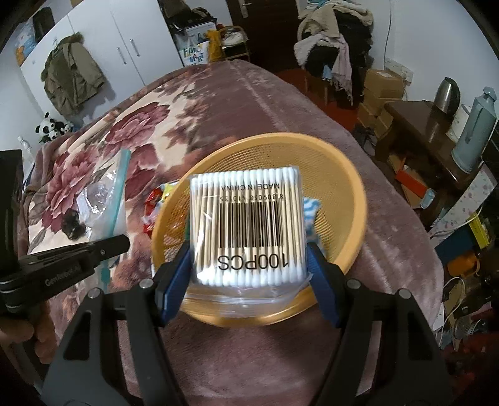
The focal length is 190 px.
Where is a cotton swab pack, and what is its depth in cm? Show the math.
Location: (246, 216)
Opposite edges: (190, 235), (304, 228)
Size in the image = √((304 − 190)² + (235 − 228)²) = 114 px
Physical size ≈ 6.3 cm
Depth = focal length × physical size ÷ size in the image = 190 × 6.3 ÷ 114 = 10.5 cm
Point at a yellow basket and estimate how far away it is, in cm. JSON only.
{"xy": [330, 178], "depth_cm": 24.0}
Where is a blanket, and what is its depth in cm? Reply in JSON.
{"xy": [195, 110], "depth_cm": 62.2}
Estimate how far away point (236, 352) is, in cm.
19.1
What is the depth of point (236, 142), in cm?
32.0
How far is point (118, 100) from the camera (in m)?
1.333
